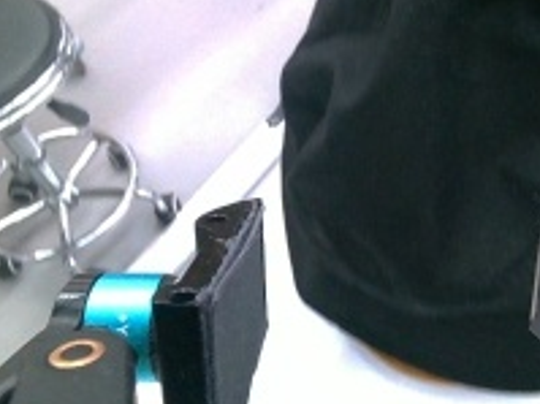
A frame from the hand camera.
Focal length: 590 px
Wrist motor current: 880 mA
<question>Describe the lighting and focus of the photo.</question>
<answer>Bright, washed-out and slightly blurry.</answer>
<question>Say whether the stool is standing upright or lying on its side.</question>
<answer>The stool is standing upright.</answer>
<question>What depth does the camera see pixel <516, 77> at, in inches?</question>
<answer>Around 8.1 in</answer>
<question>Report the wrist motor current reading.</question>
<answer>The wrist motor current is 880 mA.</answer>
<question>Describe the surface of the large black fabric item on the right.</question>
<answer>It is plain black fabric with some soft creases and folds.</answer>
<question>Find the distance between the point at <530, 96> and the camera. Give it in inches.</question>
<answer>Around 8.1 in</answer>
